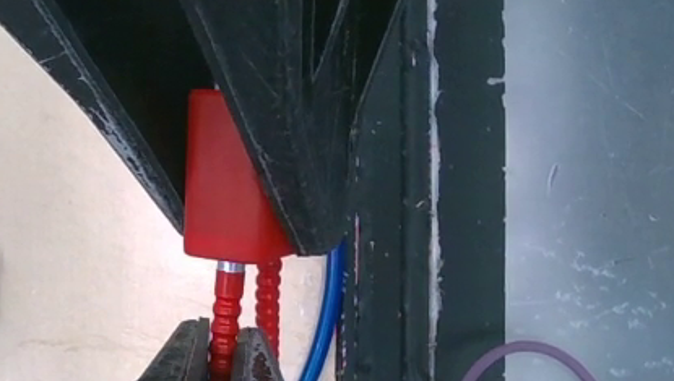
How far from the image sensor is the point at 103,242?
46.9cm

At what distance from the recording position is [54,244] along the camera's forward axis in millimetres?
466

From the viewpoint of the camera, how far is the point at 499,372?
47.4 cm

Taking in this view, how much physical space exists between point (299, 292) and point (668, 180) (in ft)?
0.861

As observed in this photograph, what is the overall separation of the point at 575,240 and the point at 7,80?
1.347ft

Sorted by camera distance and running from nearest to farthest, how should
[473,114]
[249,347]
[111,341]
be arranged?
[249,347], [111,341], [473,114]

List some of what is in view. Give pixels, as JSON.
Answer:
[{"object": "red cable lock", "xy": [229, 177]}]

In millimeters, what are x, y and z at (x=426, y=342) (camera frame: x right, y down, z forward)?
(59, 103, 474)

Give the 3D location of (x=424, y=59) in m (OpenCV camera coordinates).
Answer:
(0.059, -0.090, 0.498)

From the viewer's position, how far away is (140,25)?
0.373 ft

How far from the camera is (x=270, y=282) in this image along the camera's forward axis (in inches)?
5.32

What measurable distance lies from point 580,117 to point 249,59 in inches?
17.54

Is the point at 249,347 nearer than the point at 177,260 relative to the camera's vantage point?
Yes

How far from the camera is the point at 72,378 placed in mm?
455

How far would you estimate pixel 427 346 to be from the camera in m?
0.473

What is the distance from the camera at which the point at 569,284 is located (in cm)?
48.6

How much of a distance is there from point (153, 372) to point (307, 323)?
0.371m

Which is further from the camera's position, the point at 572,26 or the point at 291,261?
the point at 572,26
